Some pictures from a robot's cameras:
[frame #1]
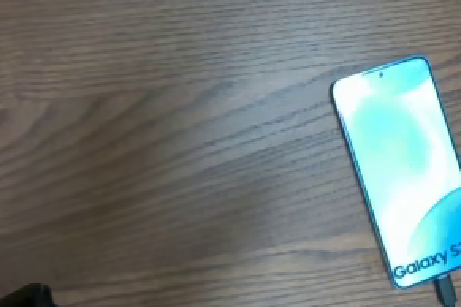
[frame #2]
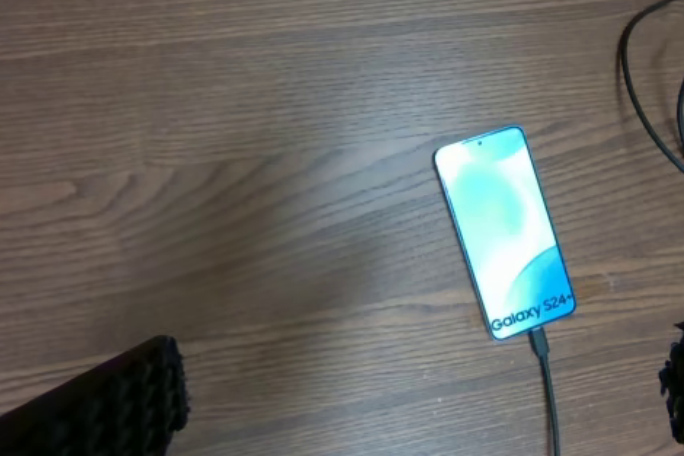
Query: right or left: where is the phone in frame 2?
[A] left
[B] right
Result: B
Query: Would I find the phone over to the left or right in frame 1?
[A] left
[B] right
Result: B
